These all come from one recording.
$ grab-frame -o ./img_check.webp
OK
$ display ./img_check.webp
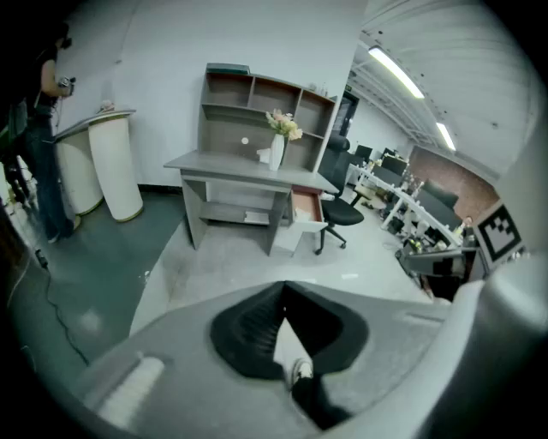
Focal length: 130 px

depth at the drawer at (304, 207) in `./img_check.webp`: 79.0 centimeters
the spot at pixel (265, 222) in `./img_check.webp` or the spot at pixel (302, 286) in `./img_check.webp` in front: The spot at pixel (302, 286) in `./img_check.webp`
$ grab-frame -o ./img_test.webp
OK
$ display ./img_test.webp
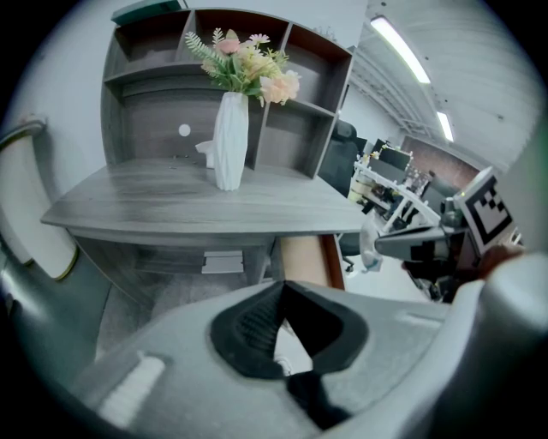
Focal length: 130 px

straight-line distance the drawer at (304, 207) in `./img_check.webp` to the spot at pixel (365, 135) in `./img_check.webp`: 395.7 centimeters
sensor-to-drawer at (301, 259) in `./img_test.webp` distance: 36.0 centimeters
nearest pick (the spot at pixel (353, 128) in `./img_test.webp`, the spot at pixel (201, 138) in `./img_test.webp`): The spot at pixel (201, 138) in `./img_test.webp`
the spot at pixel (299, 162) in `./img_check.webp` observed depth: 102.6 centimeters
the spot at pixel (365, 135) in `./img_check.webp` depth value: 294.7 centimeters
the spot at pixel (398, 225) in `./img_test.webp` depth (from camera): 169.9 centimeters
